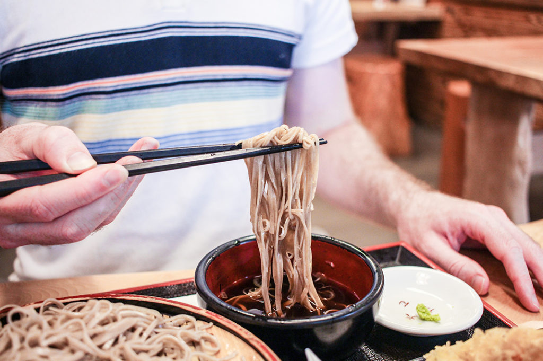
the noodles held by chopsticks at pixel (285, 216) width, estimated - 4.3 cm
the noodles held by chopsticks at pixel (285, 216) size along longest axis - 14.0 cm
